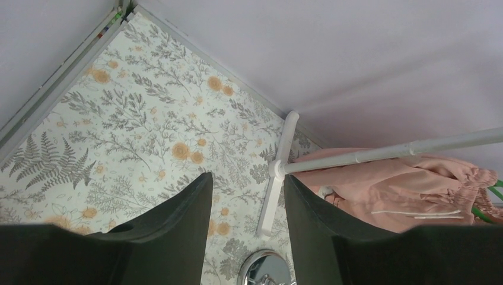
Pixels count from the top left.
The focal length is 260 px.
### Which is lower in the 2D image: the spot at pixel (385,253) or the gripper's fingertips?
The spot at pixel (385,253)

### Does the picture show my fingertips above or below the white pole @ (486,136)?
Below

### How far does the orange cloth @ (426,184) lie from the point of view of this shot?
18.0 inches

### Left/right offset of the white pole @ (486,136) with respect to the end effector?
Right 12.4 inches

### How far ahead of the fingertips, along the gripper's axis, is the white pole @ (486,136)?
5.7 inches

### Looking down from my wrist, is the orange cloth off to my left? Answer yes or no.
No

